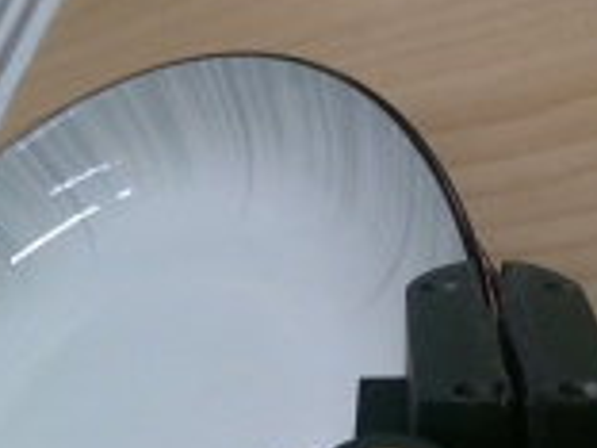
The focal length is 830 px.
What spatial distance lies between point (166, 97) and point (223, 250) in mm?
39

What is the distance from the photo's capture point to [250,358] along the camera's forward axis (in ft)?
0.594

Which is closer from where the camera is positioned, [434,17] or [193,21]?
[434,17]

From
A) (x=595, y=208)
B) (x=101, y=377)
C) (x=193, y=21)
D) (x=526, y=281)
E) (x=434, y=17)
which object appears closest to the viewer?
(x=526, y=281)

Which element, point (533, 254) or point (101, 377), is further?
point (101, 377)

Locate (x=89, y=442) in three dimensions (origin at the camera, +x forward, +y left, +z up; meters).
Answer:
(0.195, 0.047, -0.050)

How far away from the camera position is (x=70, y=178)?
8.51 inches

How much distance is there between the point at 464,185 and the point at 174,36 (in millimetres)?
146

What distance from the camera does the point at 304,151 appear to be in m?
0.183

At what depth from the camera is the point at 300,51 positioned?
0.255m

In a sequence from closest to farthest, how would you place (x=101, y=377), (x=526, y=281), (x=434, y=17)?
(x=526, y=281) < (x=101, y=377) < (x=434, y=17)

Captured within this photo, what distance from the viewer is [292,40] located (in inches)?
10.28

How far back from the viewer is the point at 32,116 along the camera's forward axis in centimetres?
32.3

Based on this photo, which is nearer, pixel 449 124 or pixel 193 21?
pixel 449 124

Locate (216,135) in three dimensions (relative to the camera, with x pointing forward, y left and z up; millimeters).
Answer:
(198, 18, 20)

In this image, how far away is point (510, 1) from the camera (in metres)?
0.217

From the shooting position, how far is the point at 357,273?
0.557ft

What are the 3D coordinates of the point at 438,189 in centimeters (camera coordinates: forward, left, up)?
(14.1, -2.4, 0.6)

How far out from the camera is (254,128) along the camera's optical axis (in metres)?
0.191

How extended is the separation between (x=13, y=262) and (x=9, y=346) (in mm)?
21

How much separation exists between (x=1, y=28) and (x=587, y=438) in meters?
0.360

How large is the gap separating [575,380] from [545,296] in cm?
2.3
